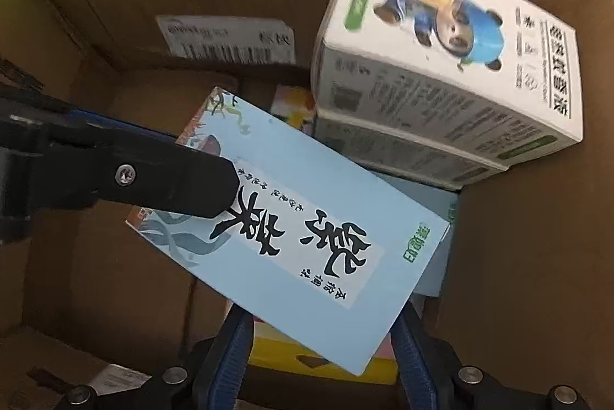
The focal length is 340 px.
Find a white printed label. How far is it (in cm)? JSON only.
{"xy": [327, 252], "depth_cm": 9.7}
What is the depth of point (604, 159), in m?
0.087
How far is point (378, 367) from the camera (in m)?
0.219
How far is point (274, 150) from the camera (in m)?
0.099
